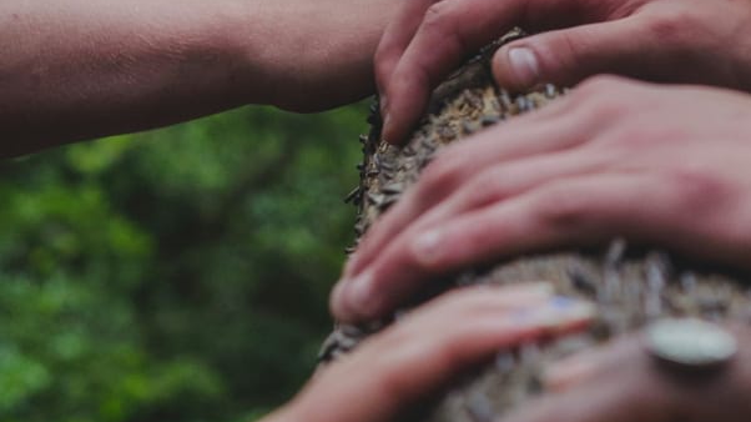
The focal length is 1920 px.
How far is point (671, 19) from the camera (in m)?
0.65
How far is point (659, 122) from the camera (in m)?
0.53
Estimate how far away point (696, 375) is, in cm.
44.4
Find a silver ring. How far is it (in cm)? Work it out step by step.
Location: (690, 345)
Edges: (645, 338), (735, 351)
Size in pixels = sqrt((735 - 645)**2 + (351 - 338)**2) = 91 px
True size ~ 2.1 cm
Depth = focal length * true size / size in pixels = 1920 * 2.1 / 91 = 44.3 cm
